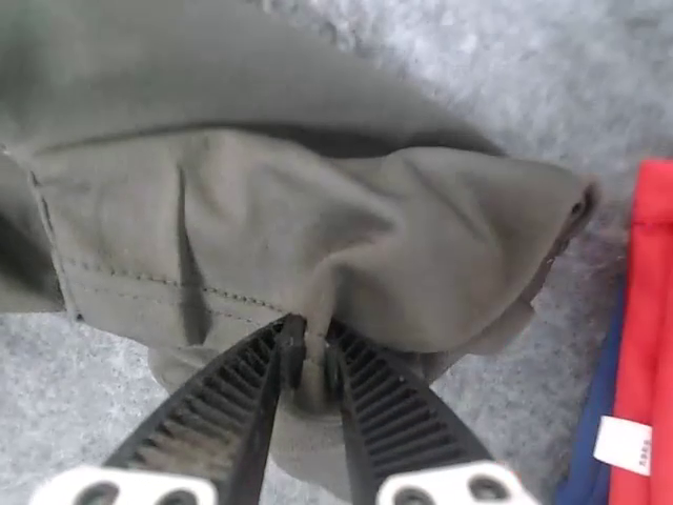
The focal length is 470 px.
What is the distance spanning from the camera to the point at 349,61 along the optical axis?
14.3cm

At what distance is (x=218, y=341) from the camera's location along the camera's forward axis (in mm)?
165

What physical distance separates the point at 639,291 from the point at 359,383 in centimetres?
9.3

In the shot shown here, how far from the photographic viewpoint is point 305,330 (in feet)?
0.421

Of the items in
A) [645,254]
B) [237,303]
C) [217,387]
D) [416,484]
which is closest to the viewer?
[416,484]

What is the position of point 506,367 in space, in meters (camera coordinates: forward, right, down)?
(0.178, 0.060, 0.043)

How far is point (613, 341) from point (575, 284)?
24mm

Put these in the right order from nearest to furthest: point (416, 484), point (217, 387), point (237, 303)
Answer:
point (416, 484) < point (217, 387) < point (237, 303)

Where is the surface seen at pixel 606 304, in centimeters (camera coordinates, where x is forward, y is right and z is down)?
(17.2, 9.4, 1.9)

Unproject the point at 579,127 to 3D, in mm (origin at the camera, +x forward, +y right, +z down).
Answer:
(154, 75, -40)

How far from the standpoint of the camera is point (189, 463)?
79 millimetres

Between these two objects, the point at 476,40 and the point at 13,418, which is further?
the point at 13,418

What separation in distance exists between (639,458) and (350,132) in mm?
131

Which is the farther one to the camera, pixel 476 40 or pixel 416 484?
pixel 476 40

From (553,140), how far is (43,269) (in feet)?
0.572

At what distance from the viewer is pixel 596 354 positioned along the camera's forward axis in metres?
0.178

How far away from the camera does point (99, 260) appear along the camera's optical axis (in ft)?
0.514

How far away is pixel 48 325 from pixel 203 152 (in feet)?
0.270

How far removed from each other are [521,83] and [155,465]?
0.143 meters

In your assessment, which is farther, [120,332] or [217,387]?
[120,332]

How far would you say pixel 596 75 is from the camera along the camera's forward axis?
150 mm

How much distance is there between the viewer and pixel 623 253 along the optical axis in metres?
0.167

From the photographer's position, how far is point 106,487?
0.071 metres
